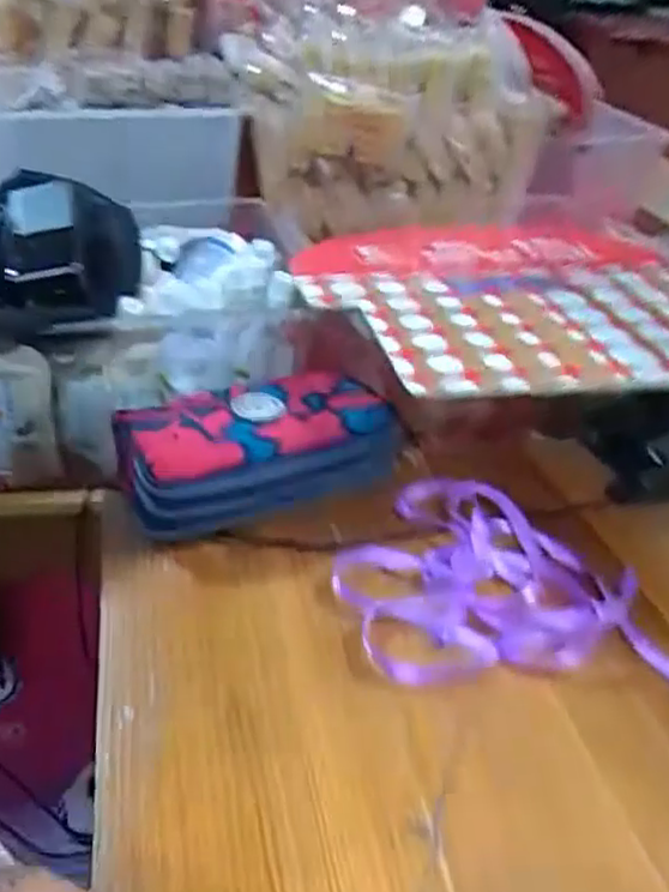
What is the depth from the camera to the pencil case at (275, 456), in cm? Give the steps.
Edges: (120, 486), (399, 419)
Actual size across the view ≈ 18.7 cm
Size in the image = √((399 − 120)² + (486 − 419)²) = 287 px
Focal length ≈ 810 px
Distance = focal length × actual size / size in the image = 810 × 18.7 / 287 = 52.8 cm
